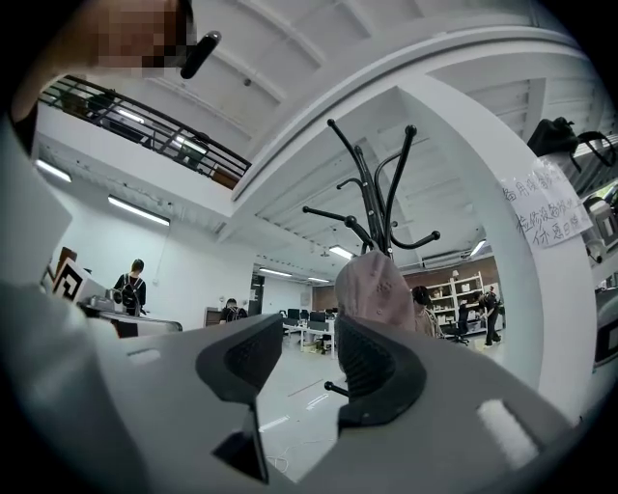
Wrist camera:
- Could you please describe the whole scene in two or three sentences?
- This is a wide-angle view of a bright indoor workspace with white walls, ceiling lights and a railed upper level. A stand with curved hooks and a pinkish cloth are in front of the gripper, and a handwritten paper sign is stuck to a white pillar on the right. Several people, desks, chairs and shelves can be seen in the background.
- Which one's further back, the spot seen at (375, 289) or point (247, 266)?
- Point (247, 266).
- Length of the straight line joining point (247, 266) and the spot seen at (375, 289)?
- About 3.31 m.
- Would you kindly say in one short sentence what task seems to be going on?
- It looks like a cloth or garment is being hung on, or taken off, a coat rack.
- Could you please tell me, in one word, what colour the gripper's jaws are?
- Black
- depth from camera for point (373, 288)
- About 0.19 m.
